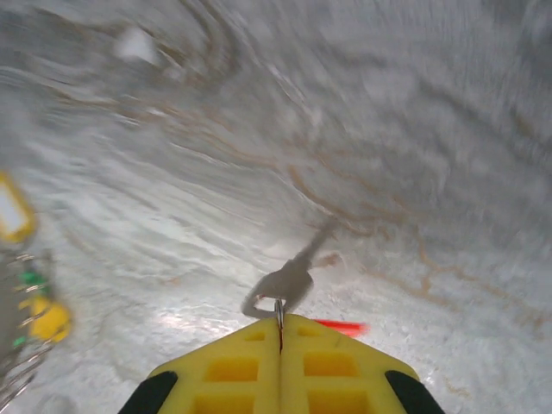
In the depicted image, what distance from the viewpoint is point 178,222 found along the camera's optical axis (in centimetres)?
17.9

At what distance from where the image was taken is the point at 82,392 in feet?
0.63

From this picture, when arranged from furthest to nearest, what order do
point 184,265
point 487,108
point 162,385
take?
point 184,265, point 487,108, point 162,385

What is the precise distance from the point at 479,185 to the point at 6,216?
25.7cm

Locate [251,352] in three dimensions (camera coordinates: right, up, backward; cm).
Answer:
(-0.6, -3.1, -7.2)

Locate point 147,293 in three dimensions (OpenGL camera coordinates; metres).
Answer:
(-0.071, -0.047, -0.184)

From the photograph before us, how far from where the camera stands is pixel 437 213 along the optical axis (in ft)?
0.52

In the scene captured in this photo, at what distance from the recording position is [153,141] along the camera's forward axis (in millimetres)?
179

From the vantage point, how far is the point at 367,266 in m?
0.16

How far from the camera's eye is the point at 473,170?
154mm

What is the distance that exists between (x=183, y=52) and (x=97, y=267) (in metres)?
0.13

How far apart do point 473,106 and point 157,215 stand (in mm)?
165

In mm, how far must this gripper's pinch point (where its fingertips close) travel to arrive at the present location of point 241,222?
87

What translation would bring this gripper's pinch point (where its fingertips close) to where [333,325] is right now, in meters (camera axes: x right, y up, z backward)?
(0.027, -0.024, -0.075)

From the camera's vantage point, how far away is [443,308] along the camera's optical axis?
15.9 cm

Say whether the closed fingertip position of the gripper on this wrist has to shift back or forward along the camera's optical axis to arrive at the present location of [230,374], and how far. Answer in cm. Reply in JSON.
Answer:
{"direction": "back", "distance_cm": 2.0}

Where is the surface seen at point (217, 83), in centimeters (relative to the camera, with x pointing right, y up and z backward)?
(-3.0, 6.4, -17.2)

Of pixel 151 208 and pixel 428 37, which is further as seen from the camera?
pixel 151 208

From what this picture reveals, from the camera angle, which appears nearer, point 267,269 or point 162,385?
point 162,385

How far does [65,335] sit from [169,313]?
6.6 cm

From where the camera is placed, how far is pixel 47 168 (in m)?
0.19

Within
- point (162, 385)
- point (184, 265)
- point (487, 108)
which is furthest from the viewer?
point (184, 265)

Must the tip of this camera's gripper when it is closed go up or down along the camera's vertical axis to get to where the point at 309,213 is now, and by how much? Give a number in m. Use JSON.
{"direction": "up", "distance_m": 0.032}

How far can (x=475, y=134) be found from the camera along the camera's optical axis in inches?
6.05

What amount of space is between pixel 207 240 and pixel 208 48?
0.325 ft

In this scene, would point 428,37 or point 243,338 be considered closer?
point 243,338

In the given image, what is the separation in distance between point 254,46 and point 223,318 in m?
0.14
